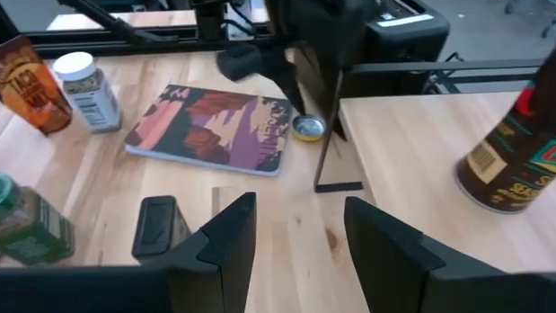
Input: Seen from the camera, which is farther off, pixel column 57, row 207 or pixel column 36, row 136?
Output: pixel column 36, row 136
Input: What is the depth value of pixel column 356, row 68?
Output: about 23.8cm
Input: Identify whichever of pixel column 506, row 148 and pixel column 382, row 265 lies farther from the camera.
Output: pixel column 506, row 148
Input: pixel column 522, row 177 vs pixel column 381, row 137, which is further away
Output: pixel column 381, row 137
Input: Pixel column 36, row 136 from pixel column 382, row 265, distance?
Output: about 52.1cm
